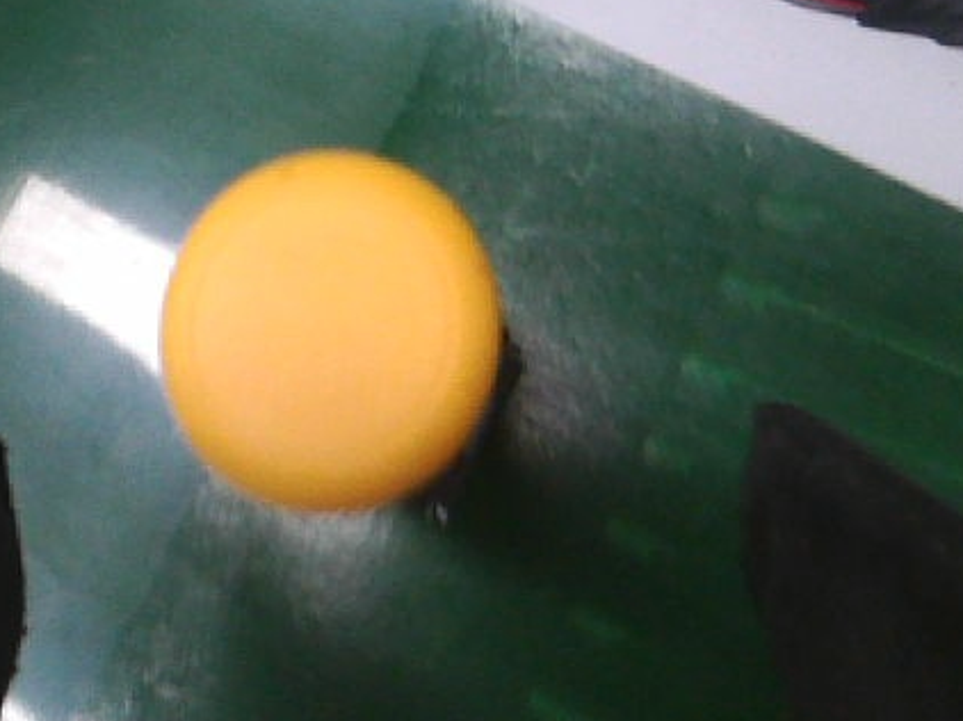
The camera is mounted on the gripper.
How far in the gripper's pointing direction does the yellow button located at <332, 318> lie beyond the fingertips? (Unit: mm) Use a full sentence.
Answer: The fingertips would draw even with the yellow button located at <332, 318> after a forward move of 10 mm.
